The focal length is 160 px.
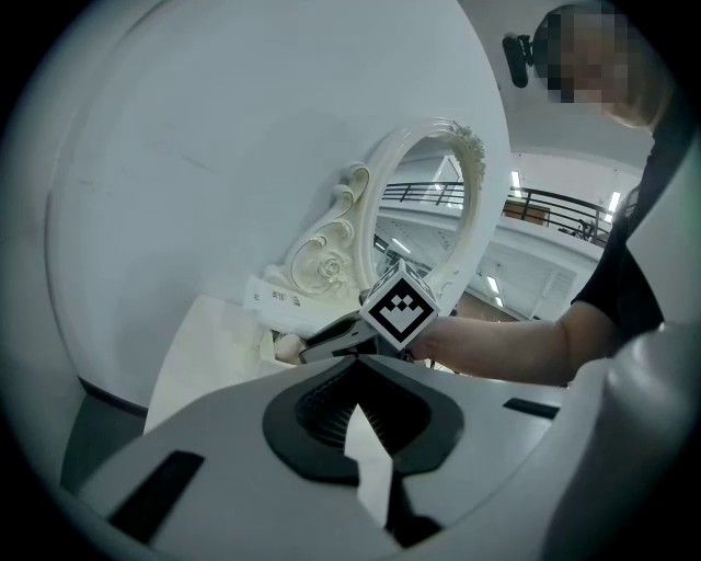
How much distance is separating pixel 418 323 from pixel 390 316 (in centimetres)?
3.2

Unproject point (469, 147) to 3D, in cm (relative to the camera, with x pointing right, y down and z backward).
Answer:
(40.7, -45.5, -41.8)

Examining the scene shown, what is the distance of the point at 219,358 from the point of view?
212 millimetres

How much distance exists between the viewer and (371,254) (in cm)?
41.4

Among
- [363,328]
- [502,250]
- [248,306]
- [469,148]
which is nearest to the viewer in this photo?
[363,328]

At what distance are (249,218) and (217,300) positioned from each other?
20.0cm

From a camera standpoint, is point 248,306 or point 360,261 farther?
point 360,261

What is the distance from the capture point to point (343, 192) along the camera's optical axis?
326mm

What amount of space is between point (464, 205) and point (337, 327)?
718 millimetres

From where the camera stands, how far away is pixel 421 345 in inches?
7.94

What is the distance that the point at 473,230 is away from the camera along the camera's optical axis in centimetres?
59.8

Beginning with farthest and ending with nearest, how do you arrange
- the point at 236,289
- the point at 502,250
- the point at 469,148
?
the point at 502,250 > the point at 469,148 > the point at 236,289

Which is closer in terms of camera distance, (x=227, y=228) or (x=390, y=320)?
(x=390, y=320)

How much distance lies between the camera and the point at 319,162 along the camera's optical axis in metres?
0.314

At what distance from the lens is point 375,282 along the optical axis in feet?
1.488

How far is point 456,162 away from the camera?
0.494 meters

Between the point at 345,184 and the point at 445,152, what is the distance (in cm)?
40.6

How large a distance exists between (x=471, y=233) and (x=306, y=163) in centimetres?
67.3

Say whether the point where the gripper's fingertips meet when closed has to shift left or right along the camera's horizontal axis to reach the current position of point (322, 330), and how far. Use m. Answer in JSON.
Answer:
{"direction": "left", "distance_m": 0.059}

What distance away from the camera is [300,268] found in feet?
1.149

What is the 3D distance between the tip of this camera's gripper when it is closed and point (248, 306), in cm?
21.6

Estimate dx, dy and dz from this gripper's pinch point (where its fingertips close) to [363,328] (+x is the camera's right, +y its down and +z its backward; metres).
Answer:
(0.005, 0.014, -0.100)

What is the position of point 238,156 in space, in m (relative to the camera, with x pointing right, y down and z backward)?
(-0.218, -0.230, -0.235)

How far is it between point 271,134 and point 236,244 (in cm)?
23.6

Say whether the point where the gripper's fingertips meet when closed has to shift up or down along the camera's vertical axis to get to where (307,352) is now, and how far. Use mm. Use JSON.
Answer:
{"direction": "down", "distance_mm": 58}

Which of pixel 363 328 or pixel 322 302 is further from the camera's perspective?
pixel 322 302

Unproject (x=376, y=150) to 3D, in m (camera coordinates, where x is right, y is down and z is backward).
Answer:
(0.057, -0.311, -0.346)
